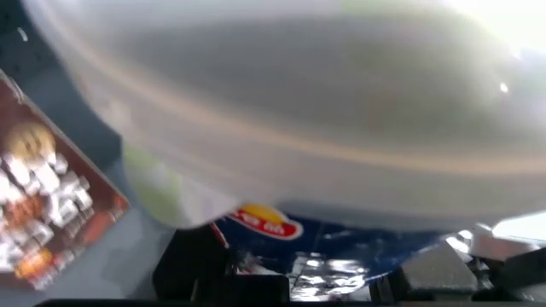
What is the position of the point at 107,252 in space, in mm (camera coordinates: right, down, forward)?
(-139, 81, 236)

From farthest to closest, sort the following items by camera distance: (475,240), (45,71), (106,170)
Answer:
(475,240) > (45,71) > (106,170)

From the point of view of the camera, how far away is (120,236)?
24.3 cm

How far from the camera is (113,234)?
0.244 metres

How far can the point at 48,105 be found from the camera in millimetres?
302

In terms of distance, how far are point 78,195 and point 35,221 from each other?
1.08 inches

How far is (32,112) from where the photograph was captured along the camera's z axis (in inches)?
5.49

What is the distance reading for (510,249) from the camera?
37.7 centimetres

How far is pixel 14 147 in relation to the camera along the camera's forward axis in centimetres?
13.9

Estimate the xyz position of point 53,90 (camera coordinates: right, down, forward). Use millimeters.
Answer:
(-243, -72, 312)

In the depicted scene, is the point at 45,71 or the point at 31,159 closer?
the point at 31,159

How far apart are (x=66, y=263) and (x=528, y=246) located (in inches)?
20.87

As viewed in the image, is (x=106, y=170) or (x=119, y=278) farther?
(x=106, y=170)

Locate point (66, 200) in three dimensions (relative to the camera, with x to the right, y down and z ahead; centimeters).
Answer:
(-13.6, 3.0, 18.6)

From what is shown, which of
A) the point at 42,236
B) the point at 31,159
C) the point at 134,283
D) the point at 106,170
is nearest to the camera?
the point at 31,159

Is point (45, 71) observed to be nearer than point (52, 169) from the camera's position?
No

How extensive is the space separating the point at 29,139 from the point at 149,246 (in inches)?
5.21

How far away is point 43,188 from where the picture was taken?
0.165m

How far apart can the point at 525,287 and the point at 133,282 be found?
38.6 cm

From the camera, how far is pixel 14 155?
0.141 metres

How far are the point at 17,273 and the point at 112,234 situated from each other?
0.067 m

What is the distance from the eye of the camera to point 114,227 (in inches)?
9.73
